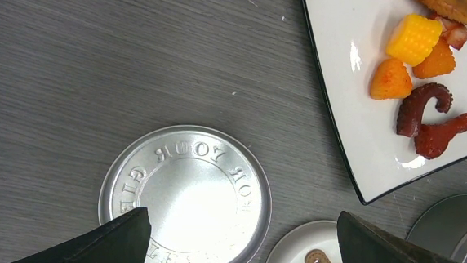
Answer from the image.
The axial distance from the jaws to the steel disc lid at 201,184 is 9 centimetres.
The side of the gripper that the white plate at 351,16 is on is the right.
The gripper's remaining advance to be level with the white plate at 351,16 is 18 centimetres.
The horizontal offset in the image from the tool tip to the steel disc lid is 4 centimetres to the left.
